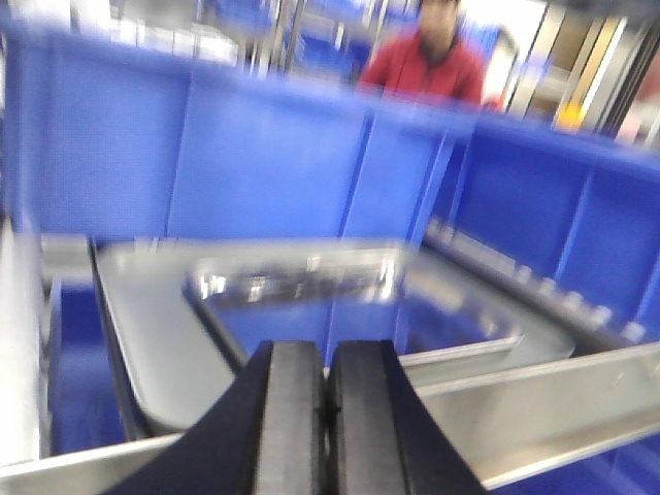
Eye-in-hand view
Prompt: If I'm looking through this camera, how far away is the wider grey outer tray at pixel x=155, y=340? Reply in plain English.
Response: I'd estimate 31.5 centimetres.

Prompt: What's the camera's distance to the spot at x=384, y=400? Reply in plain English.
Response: That's 8.9 centimetres.

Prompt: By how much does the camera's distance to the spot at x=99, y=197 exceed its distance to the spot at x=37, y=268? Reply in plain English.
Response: 5.7 centimetres, approximately.

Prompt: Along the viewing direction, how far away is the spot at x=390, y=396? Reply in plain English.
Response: That's 9.0 centimetres.

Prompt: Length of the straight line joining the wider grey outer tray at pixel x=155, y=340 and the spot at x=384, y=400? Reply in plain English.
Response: About 25.6 centimetres.

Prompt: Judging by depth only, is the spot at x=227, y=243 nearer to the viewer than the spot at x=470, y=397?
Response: no

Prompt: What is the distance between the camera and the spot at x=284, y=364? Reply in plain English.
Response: 9.8 centimetres from the camera.

